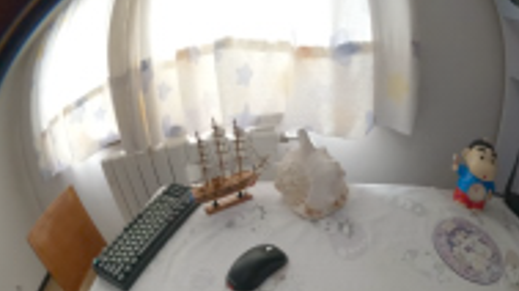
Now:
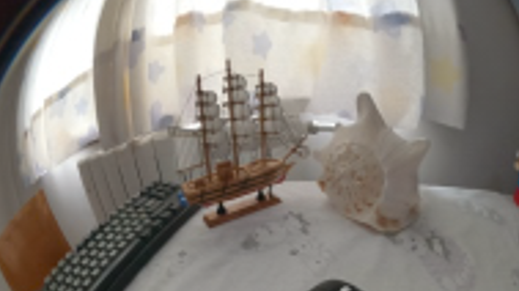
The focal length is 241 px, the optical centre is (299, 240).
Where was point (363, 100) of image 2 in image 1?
[301, 133]
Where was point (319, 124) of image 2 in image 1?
[289, 135]
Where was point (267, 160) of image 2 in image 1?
[243, 173]
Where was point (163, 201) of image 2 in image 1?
[179, 198]
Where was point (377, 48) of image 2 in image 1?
[332, 74]
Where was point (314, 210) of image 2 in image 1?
[271, 203]
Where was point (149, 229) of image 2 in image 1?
[172, 216]
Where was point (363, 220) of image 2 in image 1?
[298, 211]
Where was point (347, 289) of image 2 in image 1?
[270, 248]
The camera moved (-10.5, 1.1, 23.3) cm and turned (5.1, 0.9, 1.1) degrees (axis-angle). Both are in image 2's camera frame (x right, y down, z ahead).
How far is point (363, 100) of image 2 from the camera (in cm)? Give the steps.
Match in image 1: (301, 133)
Lens distortion: too large to triangulate
Estimated depth ≈ 30.8 cm
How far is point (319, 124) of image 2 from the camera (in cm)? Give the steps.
Match in image 1: (289, 135)
Lens distortion: too large to triangulate
Estimated depth ≈ 58.5 cm
